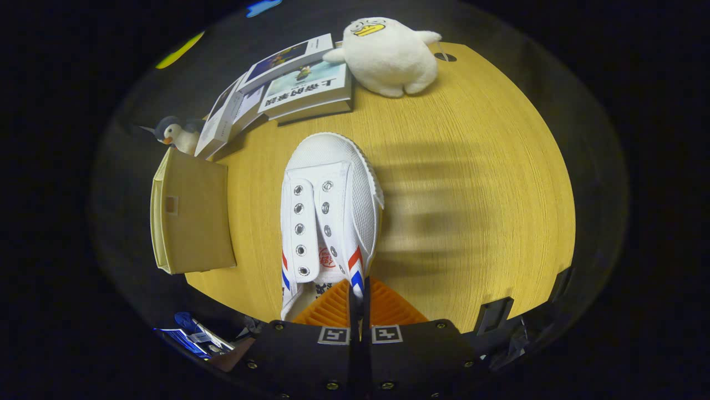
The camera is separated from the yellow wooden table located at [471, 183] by 22.5 cm.
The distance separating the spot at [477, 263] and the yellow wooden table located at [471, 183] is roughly 13.3 cm.
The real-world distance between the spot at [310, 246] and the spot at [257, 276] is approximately 28.7 cm.
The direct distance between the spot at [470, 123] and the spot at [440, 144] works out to 7.8 cm.
